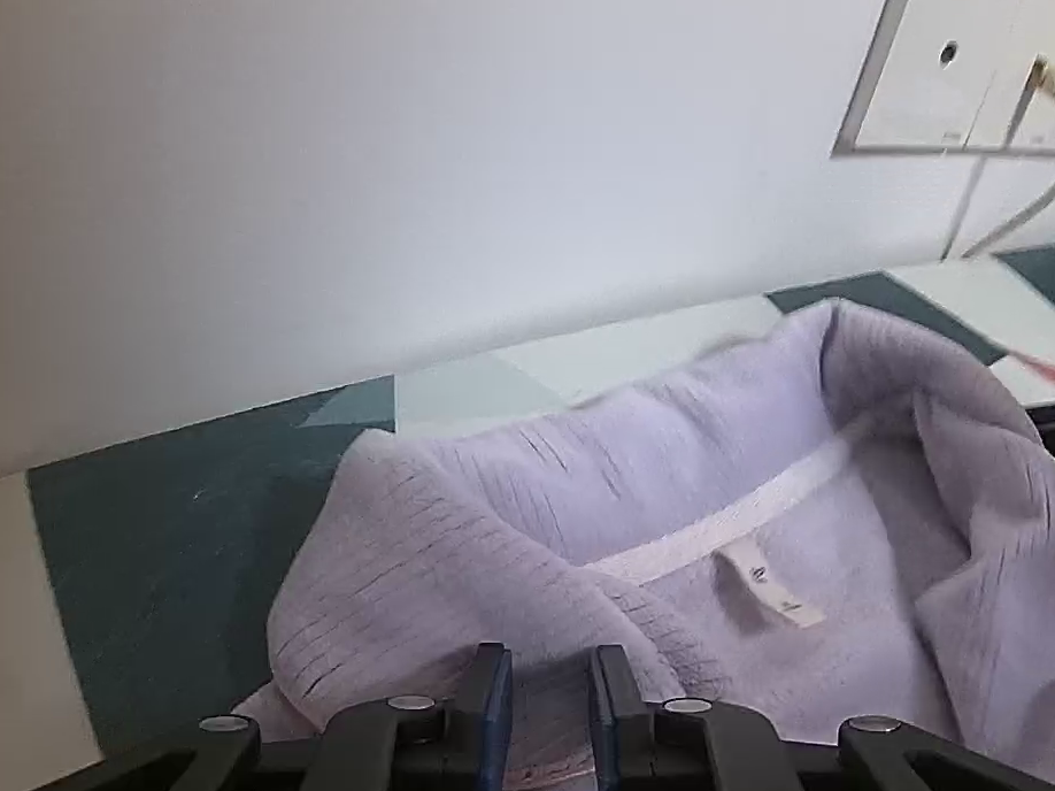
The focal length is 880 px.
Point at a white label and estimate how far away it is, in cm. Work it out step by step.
Location: (741, 555)
Opposite edges: (729, 543), (809, 627)
Span in the image = sqrt((809 - 729)**2 + (627 - 543)**2) = 116 px
Actual span ~ 2.8 cm
Depth = focal length * actual span / span in the image = 880 * 2.8 / 116 = 21.2 cm
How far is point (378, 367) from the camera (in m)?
0.25
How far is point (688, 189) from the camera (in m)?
0.27
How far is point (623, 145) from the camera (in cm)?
24.4
